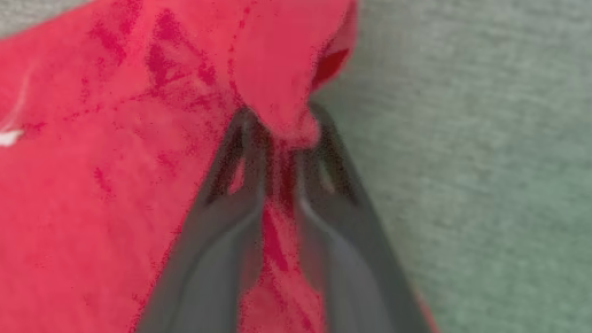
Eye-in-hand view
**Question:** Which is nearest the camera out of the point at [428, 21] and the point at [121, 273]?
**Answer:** point at [428, 21]

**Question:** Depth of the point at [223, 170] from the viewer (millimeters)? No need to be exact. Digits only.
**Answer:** 86

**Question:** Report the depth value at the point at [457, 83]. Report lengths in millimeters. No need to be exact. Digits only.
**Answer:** 89

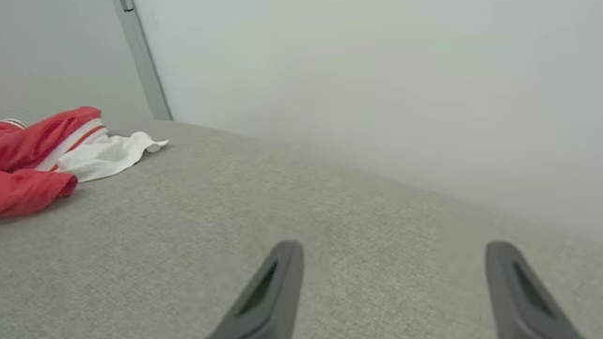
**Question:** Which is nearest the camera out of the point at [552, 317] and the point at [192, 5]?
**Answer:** point at [552, 317]

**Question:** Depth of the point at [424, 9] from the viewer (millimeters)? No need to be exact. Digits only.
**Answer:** 497

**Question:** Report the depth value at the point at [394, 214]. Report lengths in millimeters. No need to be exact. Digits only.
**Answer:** 365

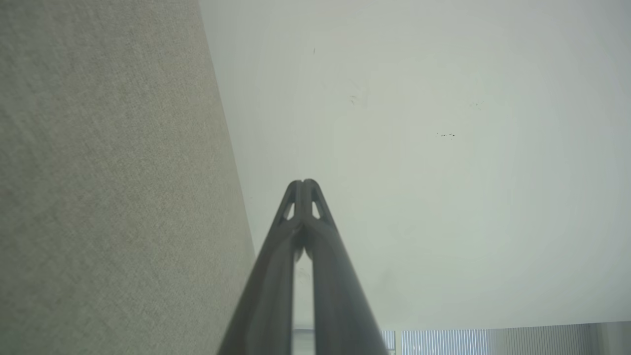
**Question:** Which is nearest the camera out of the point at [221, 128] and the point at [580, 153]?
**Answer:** point at [221, 128]

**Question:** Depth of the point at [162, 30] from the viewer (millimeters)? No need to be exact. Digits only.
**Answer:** 211

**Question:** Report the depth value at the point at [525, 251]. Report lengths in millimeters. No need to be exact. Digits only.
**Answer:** 791

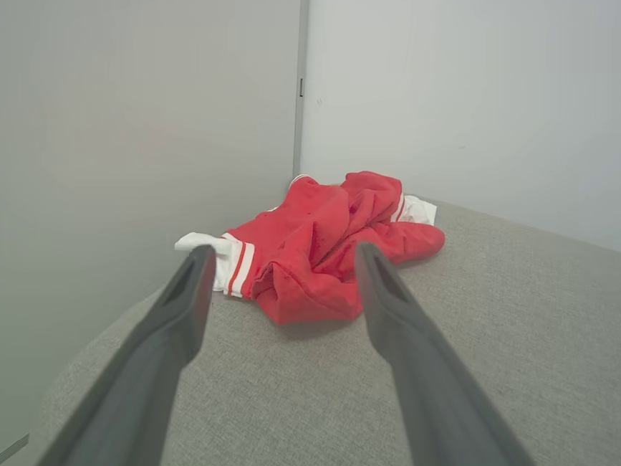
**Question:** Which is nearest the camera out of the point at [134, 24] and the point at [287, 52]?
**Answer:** point at [134, 24]

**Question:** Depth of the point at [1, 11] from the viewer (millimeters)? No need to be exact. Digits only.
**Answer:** 306

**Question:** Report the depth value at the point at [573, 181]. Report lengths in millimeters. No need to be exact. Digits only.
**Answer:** 573

